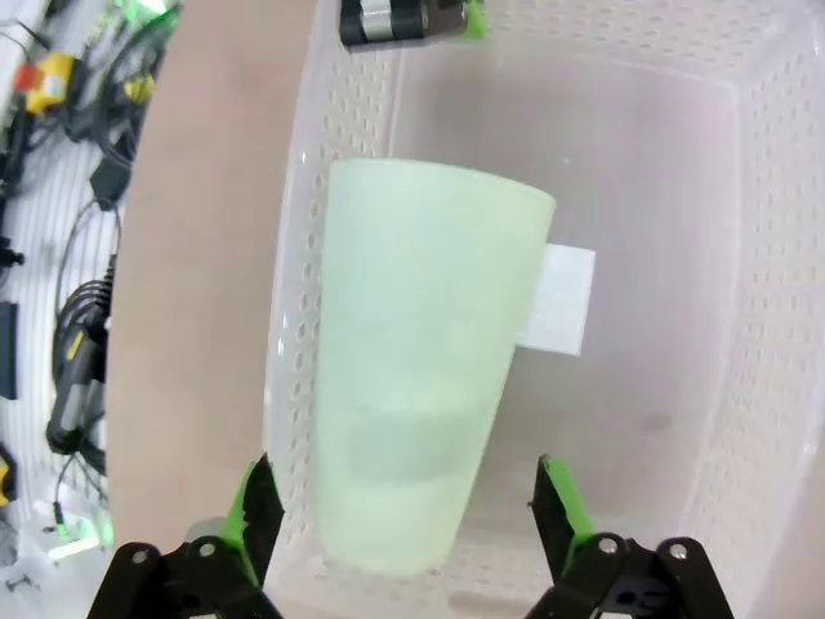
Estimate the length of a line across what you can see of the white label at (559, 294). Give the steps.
True size ~ 5.2 cm
Edge pixels: (548, 351), (569, 246)
Size in the image = sqrt((569 - 548)**2 + (351 - 246)**2) = 107 px
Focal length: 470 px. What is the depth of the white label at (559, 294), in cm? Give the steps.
Distance = focal length * true size / size in the image = 470 * 5.2 / 107 = 22.8 cm
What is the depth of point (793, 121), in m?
0.144
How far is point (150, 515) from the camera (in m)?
0.286
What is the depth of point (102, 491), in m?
0.481
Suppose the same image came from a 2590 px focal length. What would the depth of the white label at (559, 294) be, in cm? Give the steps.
Distance = focal length * true size / size in the image = 2590 * 5.2 / 107 = 125.9 cm
